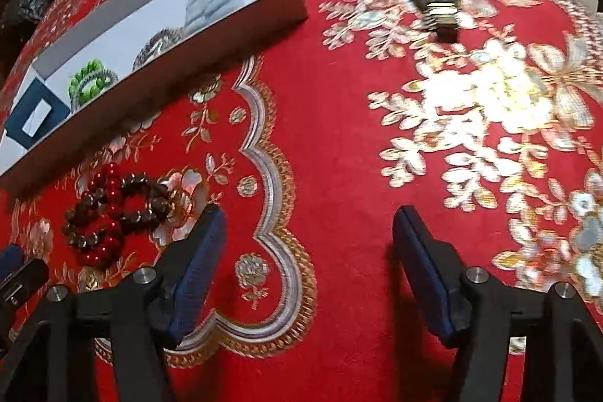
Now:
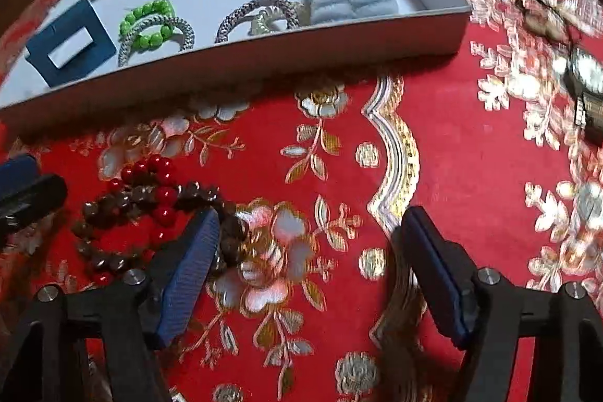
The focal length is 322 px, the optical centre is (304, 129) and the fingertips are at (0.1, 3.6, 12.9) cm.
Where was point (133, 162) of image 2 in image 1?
[94, 176]
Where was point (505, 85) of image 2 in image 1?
[349, 25]
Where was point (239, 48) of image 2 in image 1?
[139, 75]
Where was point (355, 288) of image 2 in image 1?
[238, 206]
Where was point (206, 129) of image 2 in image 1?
[136, 138]
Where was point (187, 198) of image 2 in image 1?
[129, 185]
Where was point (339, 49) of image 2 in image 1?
[207, 50]
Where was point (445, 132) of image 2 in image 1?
[297, 78]
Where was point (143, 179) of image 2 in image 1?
[101, 183]
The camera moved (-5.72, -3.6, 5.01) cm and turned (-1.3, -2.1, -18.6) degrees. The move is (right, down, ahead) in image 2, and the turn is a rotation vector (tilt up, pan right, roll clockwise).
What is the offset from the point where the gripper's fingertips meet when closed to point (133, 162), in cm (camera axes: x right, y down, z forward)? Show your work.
In image 1: (94, 176)
Lens distortion: too large to triangulate
Depth by eye ≈ 15.6 cm
Right of the camera ≈ -9.2 cm
Down from the camera ≈ 1.8 cm
Offset = (right, down, depth) − fingertips = (-9.2, 1.8, 15.6) − (0.1, 3.6, 12.9) = (-9.3, -1.8, 2.7) cm
Would closing now pinch that exact spot? no
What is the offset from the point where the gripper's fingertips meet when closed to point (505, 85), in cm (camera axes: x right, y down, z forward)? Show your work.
In image 1: (349, 25)
Lens distortion: too large to triangulate
Depth by eye ≈ 16.4 cm
Right of the camera ≈ 12.0 cm
Down from the camera ≈ -2.7 cm
Offset = (right, down, depth) − fingertips = (12.0, -2.7, 16.4) − (0.1, 3.6, 12.9) = (11.9, -6.3, 3.5) cm
Would closing now pinch that exact spot? no
